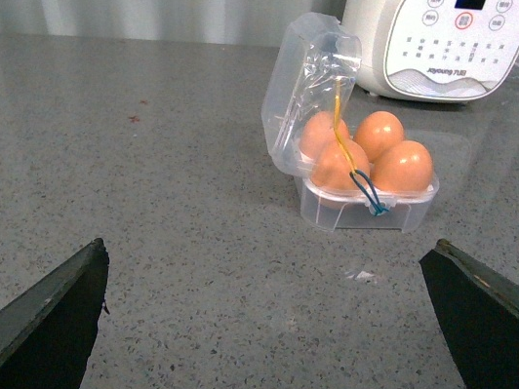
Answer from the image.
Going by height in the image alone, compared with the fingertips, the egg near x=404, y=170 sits higher.
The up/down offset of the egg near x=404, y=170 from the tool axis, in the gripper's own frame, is 6.0cm down.
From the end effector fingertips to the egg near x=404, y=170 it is 19.3cm.
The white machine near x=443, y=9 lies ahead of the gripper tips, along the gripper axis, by 37.2cm.
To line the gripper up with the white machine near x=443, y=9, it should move 22.1cm right and 1.3cm up.
